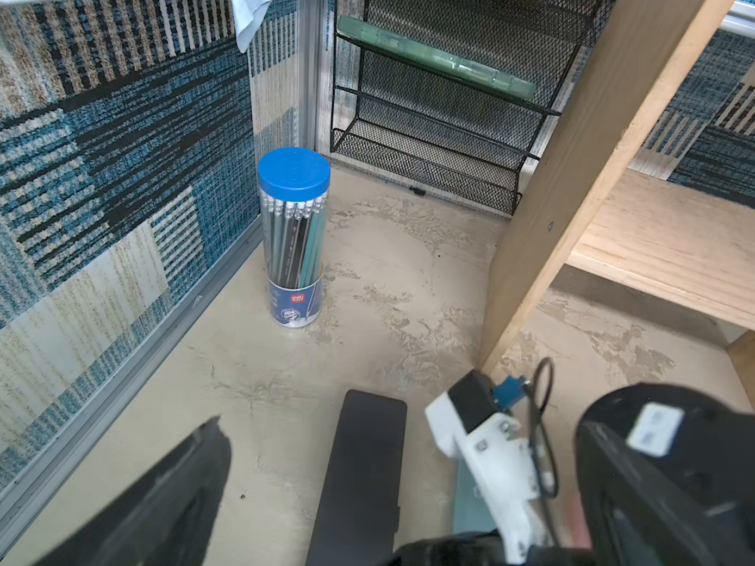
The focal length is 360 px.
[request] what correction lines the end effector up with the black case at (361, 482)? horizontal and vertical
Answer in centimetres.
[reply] left: 4.2; down: 26.5
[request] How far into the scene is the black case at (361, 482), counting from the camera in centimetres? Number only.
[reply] 34.6
